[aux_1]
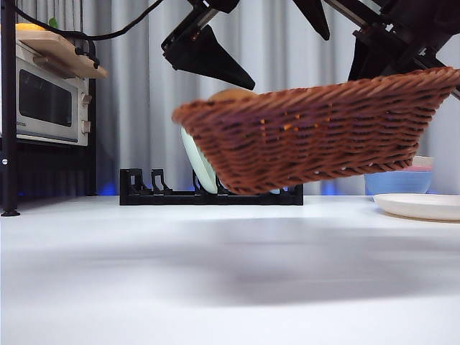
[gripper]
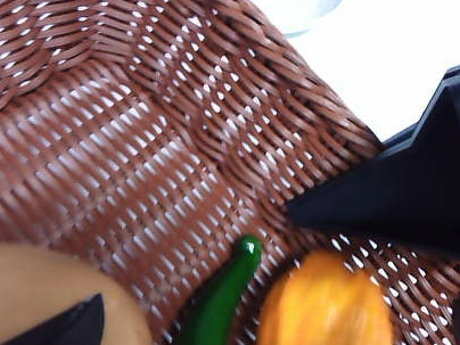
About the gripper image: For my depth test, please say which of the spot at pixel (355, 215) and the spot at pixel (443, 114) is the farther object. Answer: I'd go with the spot at pixel (355, 215).
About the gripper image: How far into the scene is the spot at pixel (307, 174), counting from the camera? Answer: The spot at pixel (307, 174) sits about 24.2 cm away.
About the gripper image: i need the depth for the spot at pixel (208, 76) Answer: Maybe 24.6 cm.
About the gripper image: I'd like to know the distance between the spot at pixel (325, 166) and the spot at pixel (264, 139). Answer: roughly 3.2 cm
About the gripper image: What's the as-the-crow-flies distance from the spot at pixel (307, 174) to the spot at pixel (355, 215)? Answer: Looks like 3.6 cm.
